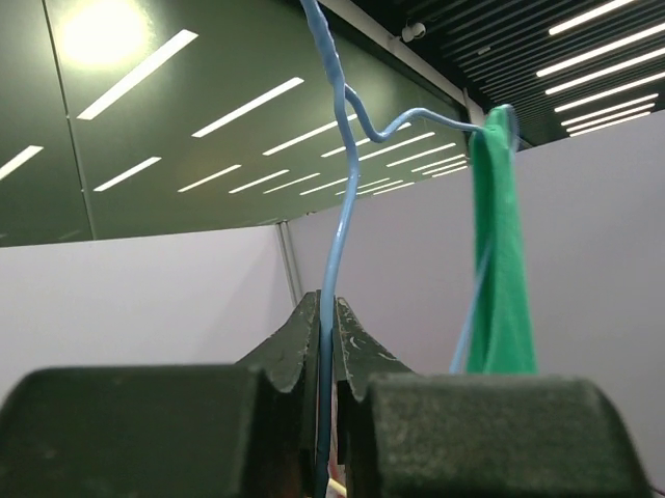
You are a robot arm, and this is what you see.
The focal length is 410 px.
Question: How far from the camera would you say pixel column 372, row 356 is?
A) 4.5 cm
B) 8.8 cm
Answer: B)

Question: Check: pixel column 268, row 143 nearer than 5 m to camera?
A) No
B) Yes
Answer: B)

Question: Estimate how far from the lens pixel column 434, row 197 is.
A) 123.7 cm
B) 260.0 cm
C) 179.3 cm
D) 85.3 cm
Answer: D)

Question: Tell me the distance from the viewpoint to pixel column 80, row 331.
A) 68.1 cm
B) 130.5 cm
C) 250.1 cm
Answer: A)

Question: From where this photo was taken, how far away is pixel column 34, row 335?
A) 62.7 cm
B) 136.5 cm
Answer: A)

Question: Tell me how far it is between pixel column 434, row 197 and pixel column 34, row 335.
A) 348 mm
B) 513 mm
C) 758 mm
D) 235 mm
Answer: C)

